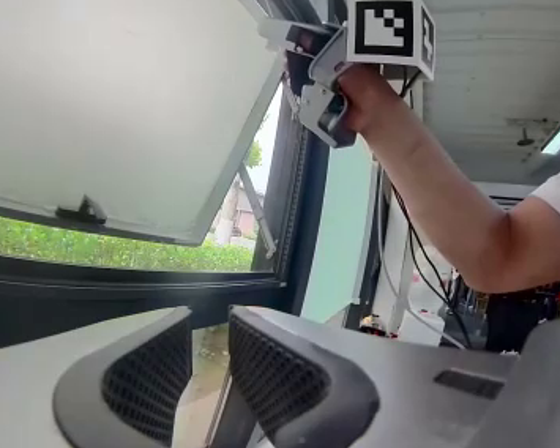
point x=38, y=106 camera depth = 10.2in
point x=197, y=153 range from camera = 24.6in
point x=136, y=56 observed depth = 14.6in
point x=281, y=155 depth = 27.3in
camera-to-point x=246, y=302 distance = 19.5in
distance from camera to point x=139, y=70 = 15.4in
